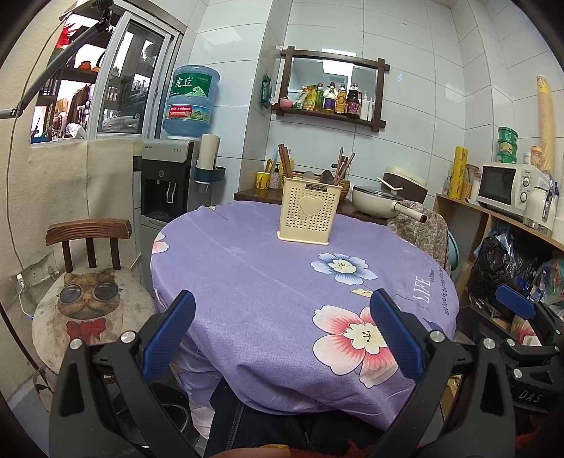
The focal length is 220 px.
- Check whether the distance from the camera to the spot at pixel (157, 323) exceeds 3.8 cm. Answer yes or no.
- Yes
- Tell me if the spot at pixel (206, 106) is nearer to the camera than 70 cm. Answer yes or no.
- No
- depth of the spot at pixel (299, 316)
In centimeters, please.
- That's 27.2 cm.
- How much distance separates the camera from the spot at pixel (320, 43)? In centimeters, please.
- 114.5 cm from the camera.
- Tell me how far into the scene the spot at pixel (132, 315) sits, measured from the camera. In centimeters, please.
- About 32.0 cm from the camera.
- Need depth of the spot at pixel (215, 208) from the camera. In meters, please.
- The depth is 0.702 m.
